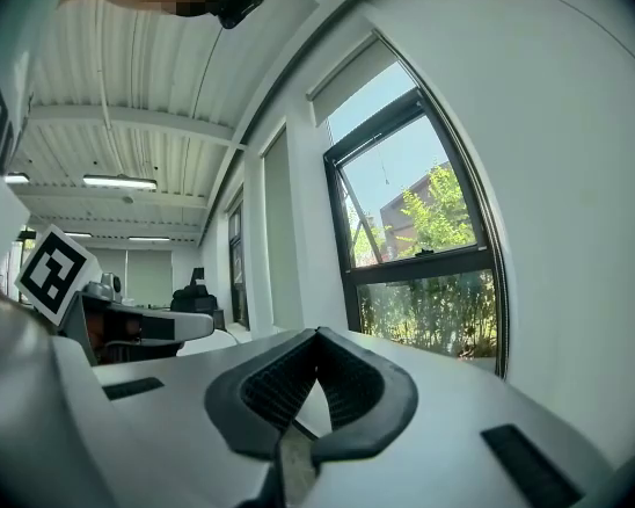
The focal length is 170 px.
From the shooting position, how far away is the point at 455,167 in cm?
55.9

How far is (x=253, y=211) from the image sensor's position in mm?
1668

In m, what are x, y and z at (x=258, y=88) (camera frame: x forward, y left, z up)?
(1.115, 0.514, 1.425)

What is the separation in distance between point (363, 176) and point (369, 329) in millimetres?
978

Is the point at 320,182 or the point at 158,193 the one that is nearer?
the point at 320,182

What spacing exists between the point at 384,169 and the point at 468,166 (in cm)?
50.9

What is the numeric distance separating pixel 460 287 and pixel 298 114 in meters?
1.464

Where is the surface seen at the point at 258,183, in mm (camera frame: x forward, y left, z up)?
(1754, 634, 752)

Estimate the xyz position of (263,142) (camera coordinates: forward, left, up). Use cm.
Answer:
(162.3, 58.0, 119.0)

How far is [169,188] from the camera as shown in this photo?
2.583m

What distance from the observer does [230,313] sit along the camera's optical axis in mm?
2941

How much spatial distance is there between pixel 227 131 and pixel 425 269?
2.363 metres

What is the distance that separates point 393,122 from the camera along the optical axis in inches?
30.27

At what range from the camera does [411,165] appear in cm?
81.5

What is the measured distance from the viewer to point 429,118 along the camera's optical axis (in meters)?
0.608

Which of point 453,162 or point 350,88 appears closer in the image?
point 453,162

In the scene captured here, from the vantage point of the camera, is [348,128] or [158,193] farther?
[158,193]

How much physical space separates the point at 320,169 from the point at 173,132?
5.870ft

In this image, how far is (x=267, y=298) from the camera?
158.8 cm

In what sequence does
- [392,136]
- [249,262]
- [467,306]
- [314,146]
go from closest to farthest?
1. [467,306]
2. [392,136]
3. [314,146]
4. [249,262]

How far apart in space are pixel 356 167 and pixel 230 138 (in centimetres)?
161.1

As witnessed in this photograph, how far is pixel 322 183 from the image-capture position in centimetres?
106.6

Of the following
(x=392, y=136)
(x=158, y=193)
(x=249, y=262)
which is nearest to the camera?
(x=392, y=136)
